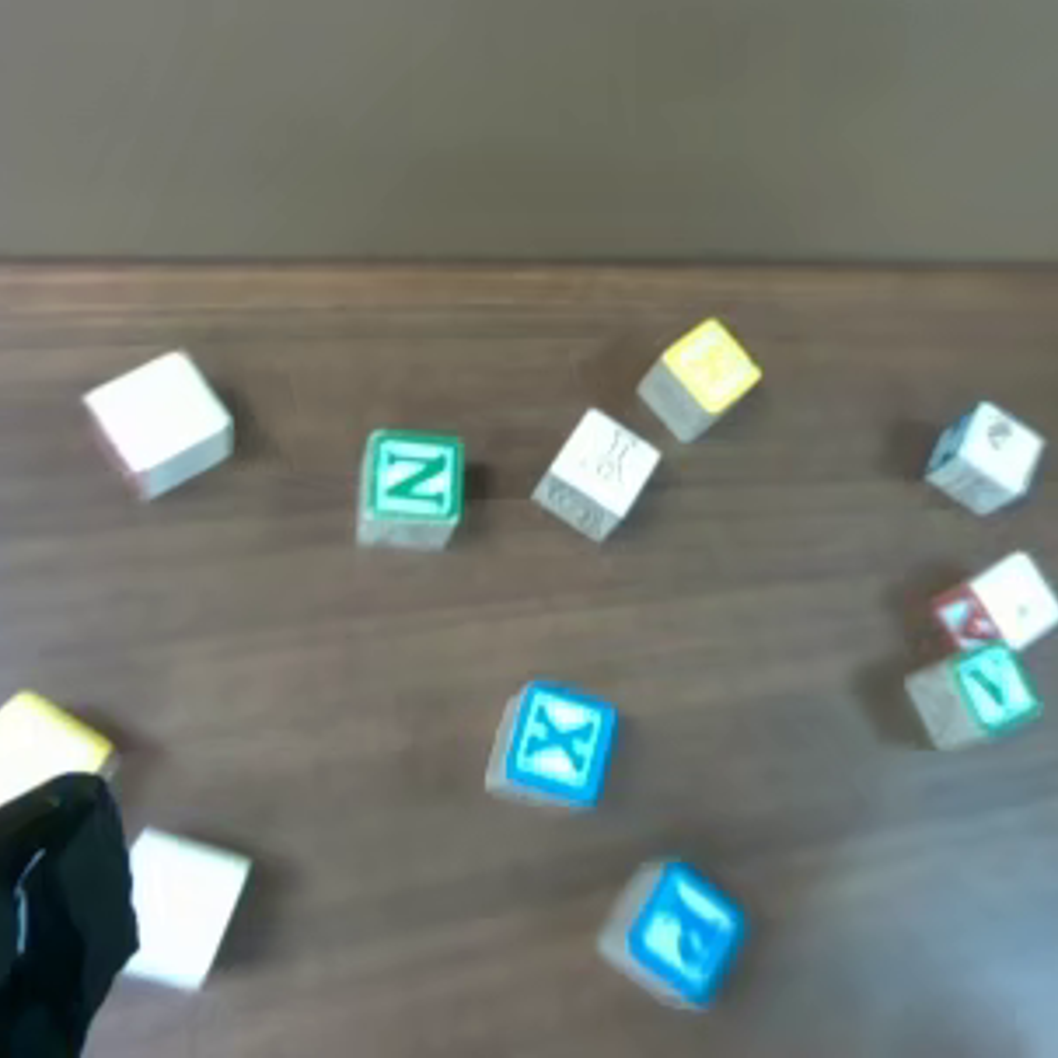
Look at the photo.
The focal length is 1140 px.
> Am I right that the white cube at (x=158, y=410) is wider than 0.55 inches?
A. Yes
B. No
A
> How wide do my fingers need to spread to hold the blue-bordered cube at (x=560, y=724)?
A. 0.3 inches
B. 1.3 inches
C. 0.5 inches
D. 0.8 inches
B
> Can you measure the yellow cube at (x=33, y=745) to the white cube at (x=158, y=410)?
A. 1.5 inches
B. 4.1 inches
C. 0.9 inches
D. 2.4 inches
B
